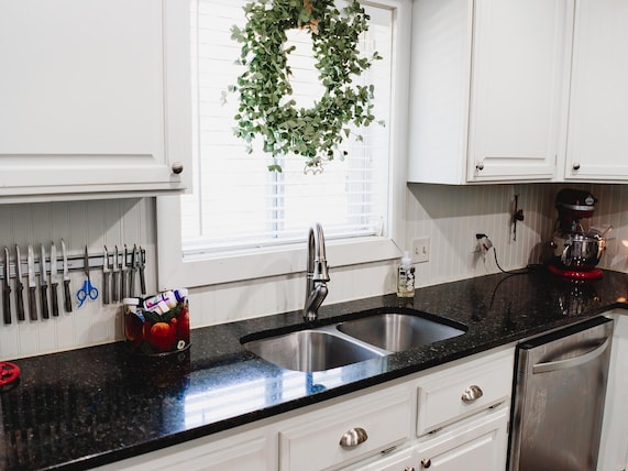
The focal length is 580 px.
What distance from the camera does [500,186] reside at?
270 cm

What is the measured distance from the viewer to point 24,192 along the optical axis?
1222 mm

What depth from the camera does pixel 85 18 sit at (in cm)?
126

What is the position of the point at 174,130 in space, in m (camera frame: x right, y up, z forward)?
(-0.34, 0.26, 1.42)

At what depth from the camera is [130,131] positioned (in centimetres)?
135

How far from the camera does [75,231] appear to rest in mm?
1593

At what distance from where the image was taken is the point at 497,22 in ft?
6.86

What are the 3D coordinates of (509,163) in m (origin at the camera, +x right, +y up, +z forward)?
(0.74, 0.27, 2.24)

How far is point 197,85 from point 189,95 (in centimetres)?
36

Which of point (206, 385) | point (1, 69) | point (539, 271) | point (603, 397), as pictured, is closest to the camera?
point (1, 69)

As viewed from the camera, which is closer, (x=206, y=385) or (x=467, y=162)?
(x=206, y=385)

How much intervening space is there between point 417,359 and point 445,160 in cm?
85

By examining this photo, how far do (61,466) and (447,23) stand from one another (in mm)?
1842

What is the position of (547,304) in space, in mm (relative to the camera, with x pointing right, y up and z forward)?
(883, -261, 2238)

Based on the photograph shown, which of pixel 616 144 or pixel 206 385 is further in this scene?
pixel 616 144

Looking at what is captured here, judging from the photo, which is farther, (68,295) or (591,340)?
(591,340)

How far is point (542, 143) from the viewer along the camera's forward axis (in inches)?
92.1

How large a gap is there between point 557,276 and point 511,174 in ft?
2.43

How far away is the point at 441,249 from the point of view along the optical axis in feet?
8.23

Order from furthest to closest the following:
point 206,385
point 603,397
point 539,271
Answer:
1. point 539,271
2. point 603,397
3. point 206,385

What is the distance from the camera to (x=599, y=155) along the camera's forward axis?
244cm

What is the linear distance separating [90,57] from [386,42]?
4.19ft

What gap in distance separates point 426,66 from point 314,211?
69cm
